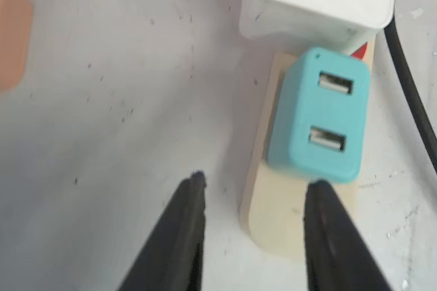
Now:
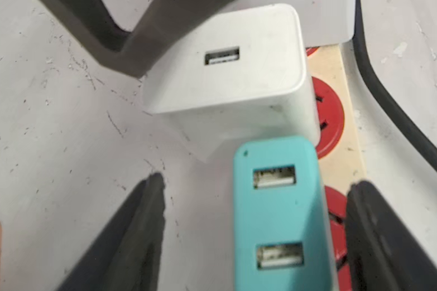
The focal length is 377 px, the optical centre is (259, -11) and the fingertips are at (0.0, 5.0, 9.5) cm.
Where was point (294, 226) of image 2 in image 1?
[342, 123]
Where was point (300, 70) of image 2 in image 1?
[388, 13]
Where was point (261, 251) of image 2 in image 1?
[312, 129]
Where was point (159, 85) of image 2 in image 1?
out of view
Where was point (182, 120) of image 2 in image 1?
[270, 6]
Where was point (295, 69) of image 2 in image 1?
[384, 11]
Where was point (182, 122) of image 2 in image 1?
[267, 7]
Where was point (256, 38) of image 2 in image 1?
out of view
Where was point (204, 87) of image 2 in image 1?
out of view
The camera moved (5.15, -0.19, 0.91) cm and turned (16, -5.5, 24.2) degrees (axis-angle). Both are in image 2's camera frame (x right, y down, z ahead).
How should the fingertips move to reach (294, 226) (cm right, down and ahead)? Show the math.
Same point in image 1: (342, 123)
Lens distortion: small
With the camera's turn undone = (342, 123) rotated by (-16, 5.5, -24.2) degrees = (476, 196)
Parallax in x = 476 - 294 = 182 px
Pixels from centre = 476 - 259 = 217 px
Depth = (focal length * move right - pixels from centre * move ahead) / parallax = (377 * 5.15 - 217 * 0.91) / 182 = (1941.55 - 197.47) / 182 = 1744.08 / 182 = 9.6 cm
Right of the camera ~ 0.9 cm
Down from the camera ~ 5.6 cm
Offset = (right, down, depth) - fingertips = (0.9, 5.6, 9.6) - (0.0, 5.0, 9.5) = (0.9, 0.6, 0.1) cm
Between the fingers? yes
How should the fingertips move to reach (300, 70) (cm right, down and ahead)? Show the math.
Same point in image 1: (388, 13)
Lens distortion: small
With the camera's turn undone = (388, 13) rotated by (-16, 5.5, -24.2) degrees = (456, 54)
Parallax in x = 456 - 300 = 156 px
Pixels from centre = 456 - 259 = 197 px
Depth = (focal length * move right - pixels from centre * move ahead) / parallax = (377 * 5.15 - 197 * 0.91) / 156 = (1941.55 - 179.27) / 156 = 1762.28 / 156 = 11.3 cm
Right of the camera = (x - centre x) * depth / focal length = (300 - 259) * 11.3 / 377 = 1.2 cm
Down from the camera = (y - centre y) * depth / focal length = (70 - (-11)) * 11.3 / 377 = 2.4 cm
Offset = (right, down, depth) - fingertips = (1.2, 2.4, 11.3) - (0.0, 5.0, 9.5) = (1.2, -2.6, 1.8) cm
Between the fingers? no
